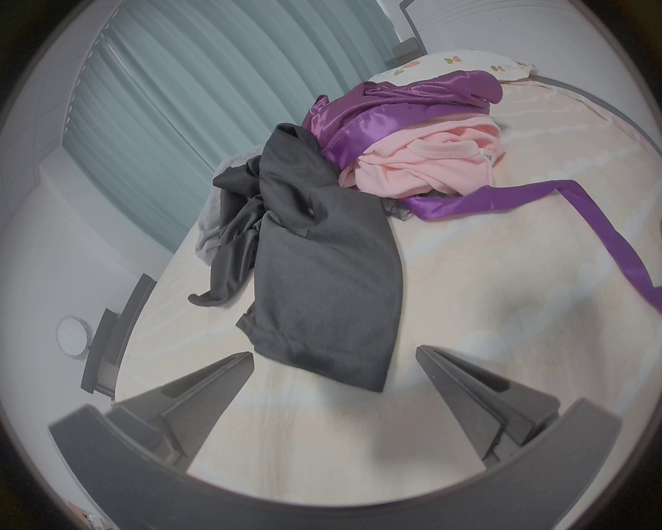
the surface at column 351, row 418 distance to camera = 7.5 cm.
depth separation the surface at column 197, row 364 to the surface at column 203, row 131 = 82.8 cm.
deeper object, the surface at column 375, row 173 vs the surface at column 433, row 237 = The surface at column 375, row 173.
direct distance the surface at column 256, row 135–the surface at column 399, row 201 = 146.6 cm.
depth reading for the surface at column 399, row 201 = 13.7 cm.
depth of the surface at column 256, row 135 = 109.7 cm.
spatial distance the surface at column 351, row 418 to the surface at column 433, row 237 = 12.1 cm.
